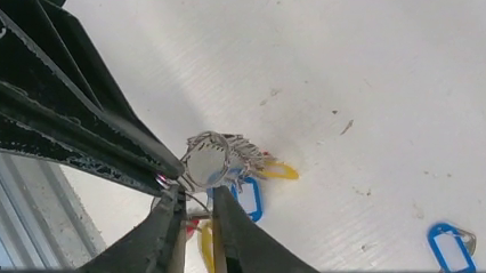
[INFO] sideways alignment to the blue-tagged key at 451,253 (m; positive means right): 0.19
[INFO] fingers to the blue-tagged key at 451,253 forward along the approach axis (m): 0.07
